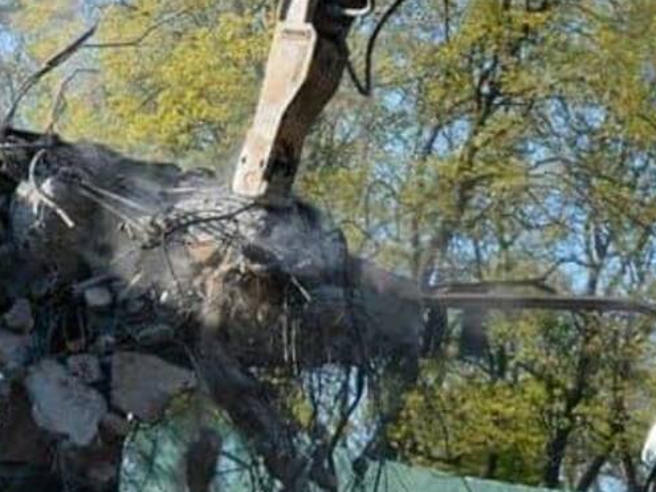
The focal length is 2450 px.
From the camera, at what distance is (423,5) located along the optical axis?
28.5m

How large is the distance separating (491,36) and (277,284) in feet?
53.4

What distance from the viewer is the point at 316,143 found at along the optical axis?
28.2m

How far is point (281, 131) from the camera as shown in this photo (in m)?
12.3

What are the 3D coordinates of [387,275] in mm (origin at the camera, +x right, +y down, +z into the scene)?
(319, 157, 13185)

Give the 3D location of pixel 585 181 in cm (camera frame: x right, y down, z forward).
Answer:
(293, -74, 2821)

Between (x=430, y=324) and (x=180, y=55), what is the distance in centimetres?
1611

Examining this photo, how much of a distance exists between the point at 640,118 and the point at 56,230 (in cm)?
1667

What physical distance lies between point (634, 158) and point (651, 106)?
2.06 ft

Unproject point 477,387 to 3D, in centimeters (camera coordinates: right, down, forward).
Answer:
(162, 154, 2664)

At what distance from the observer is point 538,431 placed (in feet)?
88.7

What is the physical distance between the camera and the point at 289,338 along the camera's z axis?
41.4ft

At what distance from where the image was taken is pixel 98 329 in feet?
41.1

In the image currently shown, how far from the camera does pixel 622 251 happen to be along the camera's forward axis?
2846cm

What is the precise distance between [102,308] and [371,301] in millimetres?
1444

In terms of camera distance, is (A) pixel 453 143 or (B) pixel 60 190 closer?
(B) pixel 60 190

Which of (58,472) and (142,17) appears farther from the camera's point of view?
(142,17)

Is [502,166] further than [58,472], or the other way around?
[502,166]

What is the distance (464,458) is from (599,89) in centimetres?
475

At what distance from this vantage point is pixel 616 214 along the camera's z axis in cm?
2831

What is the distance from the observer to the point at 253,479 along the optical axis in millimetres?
12804
